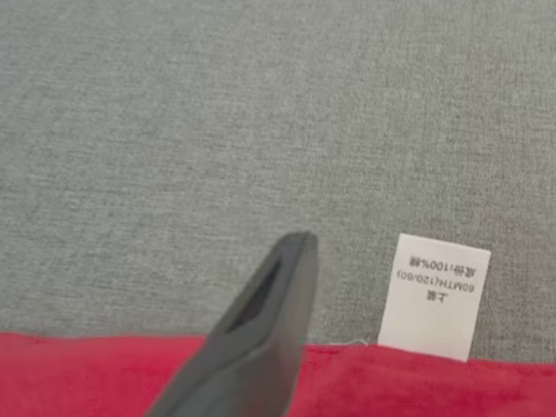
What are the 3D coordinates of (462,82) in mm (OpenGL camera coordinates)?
(68, 48, -222)

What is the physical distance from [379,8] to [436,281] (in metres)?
0.142

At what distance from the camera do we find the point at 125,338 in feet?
0.584

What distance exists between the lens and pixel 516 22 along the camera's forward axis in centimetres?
23.8

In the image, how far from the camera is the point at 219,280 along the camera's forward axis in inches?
7.62

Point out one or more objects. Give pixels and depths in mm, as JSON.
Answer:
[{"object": "white care label", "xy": [435, 295], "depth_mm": 159}]

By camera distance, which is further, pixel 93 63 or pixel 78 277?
pixel 93 63

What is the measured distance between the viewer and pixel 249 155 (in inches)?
8.61

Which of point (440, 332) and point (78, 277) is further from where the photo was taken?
point (78, 277)

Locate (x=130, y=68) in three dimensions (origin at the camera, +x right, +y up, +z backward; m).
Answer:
(-0.053, 0.052, -0.254)

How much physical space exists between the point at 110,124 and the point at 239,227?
6.7 centimetres

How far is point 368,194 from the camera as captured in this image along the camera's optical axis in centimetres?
20.0

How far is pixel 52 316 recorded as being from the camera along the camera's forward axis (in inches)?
7.82

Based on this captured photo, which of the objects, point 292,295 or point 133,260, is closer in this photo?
point 292,295

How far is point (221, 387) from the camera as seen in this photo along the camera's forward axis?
0.263 ft

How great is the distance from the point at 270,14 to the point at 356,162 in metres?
0.089

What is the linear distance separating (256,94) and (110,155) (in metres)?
0.053

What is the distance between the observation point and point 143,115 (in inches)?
9.36
